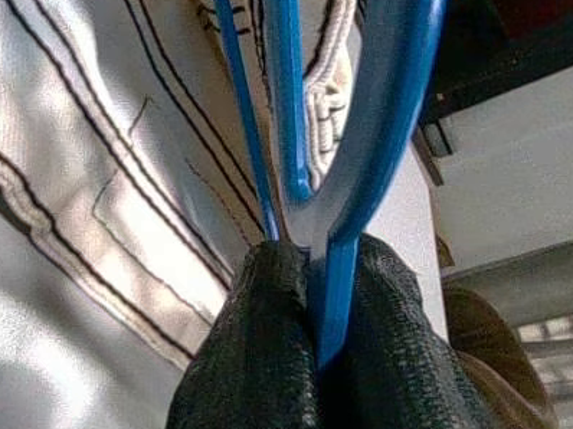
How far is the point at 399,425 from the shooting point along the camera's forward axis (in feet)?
0.185

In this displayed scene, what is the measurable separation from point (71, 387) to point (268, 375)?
0.071 metres

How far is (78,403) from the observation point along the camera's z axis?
114 mm

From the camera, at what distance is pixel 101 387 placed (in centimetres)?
12.0

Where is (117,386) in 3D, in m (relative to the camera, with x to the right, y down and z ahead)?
(-0.037, 0.037, 0.125)

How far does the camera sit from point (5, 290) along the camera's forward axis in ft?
0.346

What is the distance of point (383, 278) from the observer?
0.072 metres

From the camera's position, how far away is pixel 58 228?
11.7 centimetres

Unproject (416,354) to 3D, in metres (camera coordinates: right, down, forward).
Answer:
(0.013, 0.015, 0.061)

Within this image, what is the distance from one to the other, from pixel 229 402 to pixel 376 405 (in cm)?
1.5

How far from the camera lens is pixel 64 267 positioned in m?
0.118

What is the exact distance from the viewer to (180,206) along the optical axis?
154 millimetres

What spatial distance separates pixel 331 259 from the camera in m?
0.063

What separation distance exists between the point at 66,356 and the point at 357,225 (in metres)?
0.079

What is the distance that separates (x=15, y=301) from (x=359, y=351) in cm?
7.3

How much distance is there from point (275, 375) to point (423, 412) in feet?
0.048

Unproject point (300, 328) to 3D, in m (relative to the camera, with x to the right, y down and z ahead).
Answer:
(0.001, 0.013, 0.065)
